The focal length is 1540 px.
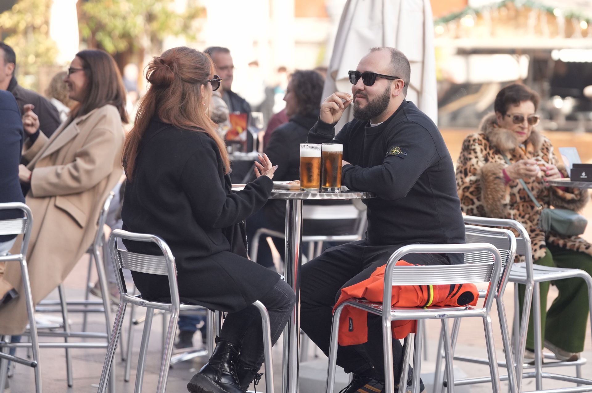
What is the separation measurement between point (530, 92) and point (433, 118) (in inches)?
34.2

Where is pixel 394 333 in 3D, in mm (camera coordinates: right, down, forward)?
(357, 494, 5566)

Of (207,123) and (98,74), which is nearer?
(207,123)

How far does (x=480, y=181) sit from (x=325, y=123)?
198 cm

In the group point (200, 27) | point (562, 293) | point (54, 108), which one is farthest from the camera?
point (200, 27)

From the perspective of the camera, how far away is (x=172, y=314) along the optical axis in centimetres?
522

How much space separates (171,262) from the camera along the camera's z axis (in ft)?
16.7

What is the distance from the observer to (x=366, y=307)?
17.8ft

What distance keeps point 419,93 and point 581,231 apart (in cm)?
114

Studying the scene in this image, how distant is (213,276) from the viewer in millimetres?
5437

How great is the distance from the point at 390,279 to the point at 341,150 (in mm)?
881

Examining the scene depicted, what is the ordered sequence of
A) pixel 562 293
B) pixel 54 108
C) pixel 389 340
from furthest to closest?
pixel 54 108
pixel 562 293
pixel 389 340

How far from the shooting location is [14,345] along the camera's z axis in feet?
23.4

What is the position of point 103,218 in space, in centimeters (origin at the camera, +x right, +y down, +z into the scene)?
(-101, 12, 809)

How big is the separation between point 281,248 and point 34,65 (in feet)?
70.0

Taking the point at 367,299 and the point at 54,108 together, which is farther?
the point at 54,108

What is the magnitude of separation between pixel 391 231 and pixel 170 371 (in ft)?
8.64

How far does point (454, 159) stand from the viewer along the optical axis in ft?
102

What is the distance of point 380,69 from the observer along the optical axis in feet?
21.0

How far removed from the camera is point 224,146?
224 inches

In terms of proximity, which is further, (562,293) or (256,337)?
(562,293)

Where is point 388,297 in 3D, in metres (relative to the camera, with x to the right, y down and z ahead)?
(0.30, 0.33, 5.07)

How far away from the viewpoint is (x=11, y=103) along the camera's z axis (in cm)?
737
